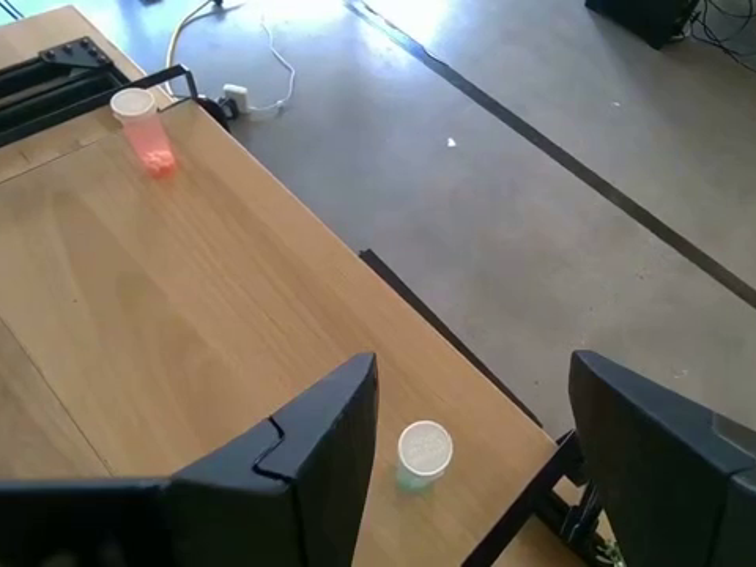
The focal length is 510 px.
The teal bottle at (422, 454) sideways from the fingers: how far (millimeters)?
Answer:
Around 16 mm to the left.
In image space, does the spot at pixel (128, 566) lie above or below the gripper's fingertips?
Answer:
The spot at pixel (128, 566) appears below the gripper's fingertips in the photo.
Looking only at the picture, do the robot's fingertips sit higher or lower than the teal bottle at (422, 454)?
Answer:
The robot's fingertips are higher in the picture.
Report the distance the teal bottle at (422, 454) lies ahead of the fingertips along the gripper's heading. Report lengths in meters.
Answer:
0.105 m or so.
